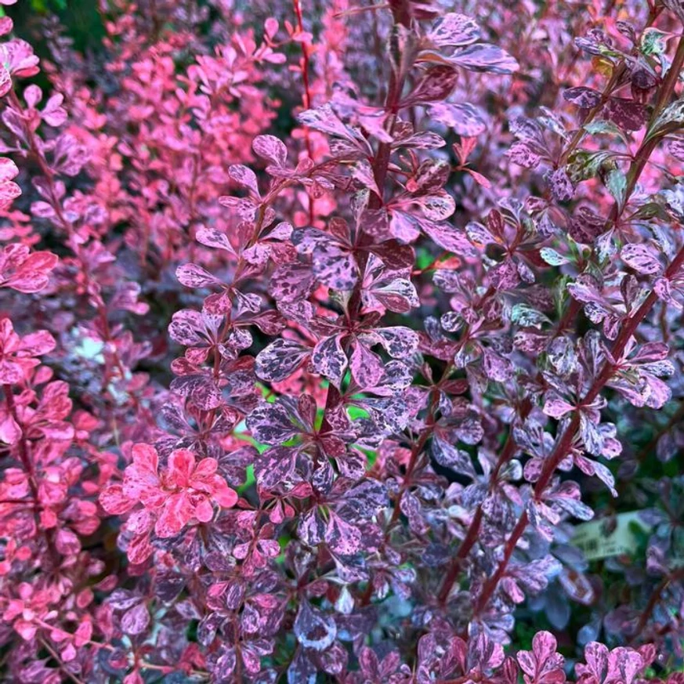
[request] The surface at [564, 450]: more than 97 centimeters from the lens or not? (Y/N)
[reply] N.
[request] the depth at the surface at [427, 175]?
[reply] 40 centimeters.
[request] Which sits in front relative to the camera, the white plant tag located at [609, 536] or the surface at [359, 517]?
[reply] The surface at [359, 517].
[request] Measure how far the surface at [427, 175] and the white plant tag located at [609, 536] are from each other.
[reply] 34 centimeters.
[request] If you measured straight from the surface at [564, 450] to the surface at [399, 51] with a ruler, what would you get?
[reply] 20 centimeters.
[request] Does the surface at [399, 51] lie beyond 30 centimeters of the camera? (Y/N)
[reply] Y.
